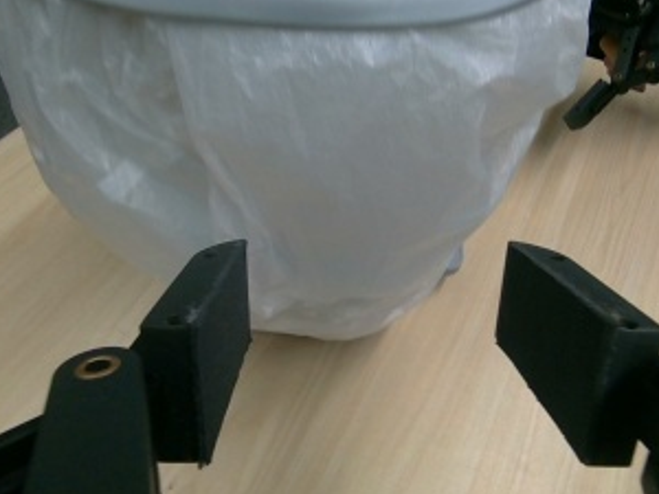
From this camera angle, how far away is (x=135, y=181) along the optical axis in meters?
0.182

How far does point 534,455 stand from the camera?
11.70 inches

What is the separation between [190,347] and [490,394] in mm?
294

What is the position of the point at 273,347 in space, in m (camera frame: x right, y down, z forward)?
(-0.039, 0.071, 0.335)

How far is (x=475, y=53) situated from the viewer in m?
0.144

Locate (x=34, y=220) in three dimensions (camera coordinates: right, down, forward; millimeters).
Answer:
(-247, -22, 398)

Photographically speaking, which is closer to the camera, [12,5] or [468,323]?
[12,5]

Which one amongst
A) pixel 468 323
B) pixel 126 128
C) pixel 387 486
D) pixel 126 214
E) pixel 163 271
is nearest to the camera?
pixel 126 128

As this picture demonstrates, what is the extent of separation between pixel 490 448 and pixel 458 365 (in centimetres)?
5.7

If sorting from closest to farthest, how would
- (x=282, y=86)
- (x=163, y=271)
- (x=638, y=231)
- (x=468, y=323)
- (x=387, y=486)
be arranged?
(x=282, y=86), (x=163, y=271), (x=387, y=486), (x=468, y=323), (x=638, y=231)

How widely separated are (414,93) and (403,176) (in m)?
0.029

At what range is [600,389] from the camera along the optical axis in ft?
0.238

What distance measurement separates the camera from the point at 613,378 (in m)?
0.071

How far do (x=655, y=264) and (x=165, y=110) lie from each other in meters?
0.394

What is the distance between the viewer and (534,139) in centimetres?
46.8

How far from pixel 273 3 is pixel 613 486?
0.324 m

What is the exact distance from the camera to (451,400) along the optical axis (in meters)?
0.317

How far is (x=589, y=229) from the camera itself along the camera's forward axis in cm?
40.2

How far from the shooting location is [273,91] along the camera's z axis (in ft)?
0.473

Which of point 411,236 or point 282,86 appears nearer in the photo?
point 282,86

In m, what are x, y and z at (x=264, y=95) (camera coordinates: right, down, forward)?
(-0.020, -0.046, 0.145)

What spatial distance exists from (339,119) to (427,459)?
234mm

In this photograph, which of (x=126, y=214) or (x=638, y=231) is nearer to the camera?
(x=126, y=214)
